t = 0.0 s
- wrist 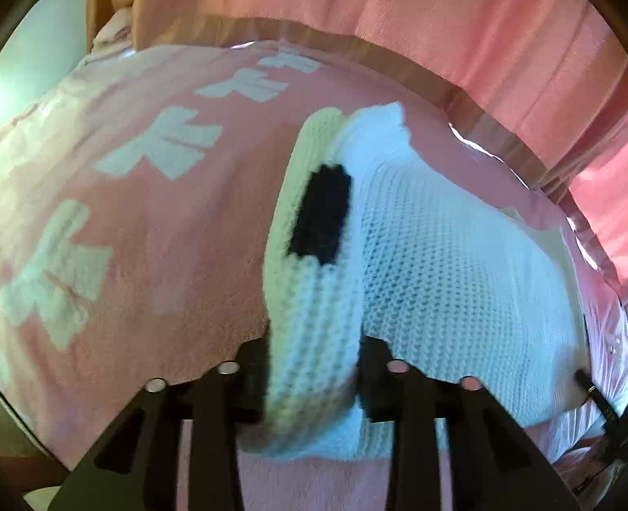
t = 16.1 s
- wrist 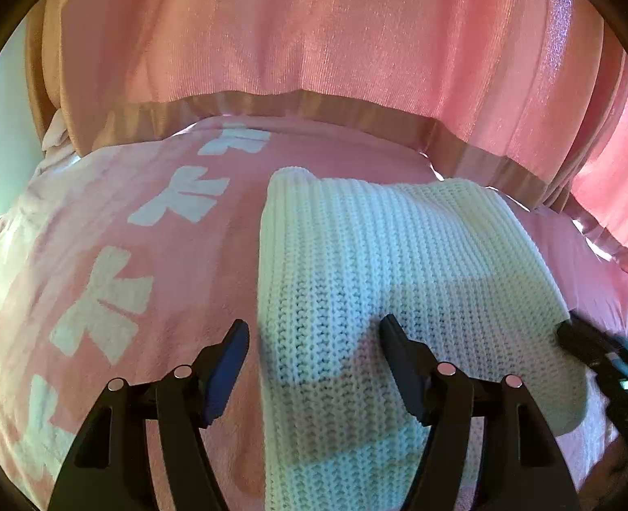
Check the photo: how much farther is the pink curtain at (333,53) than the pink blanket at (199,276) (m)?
0.074
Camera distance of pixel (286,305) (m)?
0.115
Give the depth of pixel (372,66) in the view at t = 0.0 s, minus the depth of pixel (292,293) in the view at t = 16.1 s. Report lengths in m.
0.243
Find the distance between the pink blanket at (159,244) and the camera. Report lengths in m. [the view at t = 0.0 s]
0.137
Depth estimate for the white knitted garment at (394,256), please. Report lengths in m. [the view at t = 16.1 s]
0.135
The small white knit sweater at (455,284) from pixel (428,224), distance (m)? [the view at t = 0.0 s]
0.049
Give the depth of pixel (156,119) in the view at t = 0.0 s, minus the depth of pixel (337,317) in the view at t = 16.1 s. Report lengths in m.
0.083
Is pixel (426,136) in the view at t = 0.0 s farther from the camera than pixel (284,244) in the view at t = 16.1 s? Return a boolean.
true
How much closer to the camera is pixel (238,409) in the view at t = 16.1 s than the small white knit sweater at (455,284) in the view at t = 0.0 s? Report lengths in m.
0.032
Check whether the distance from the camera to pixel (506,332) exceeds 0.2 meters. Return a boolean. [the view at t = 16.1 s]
false
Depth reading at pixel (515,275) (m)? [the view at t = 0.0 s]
0.180
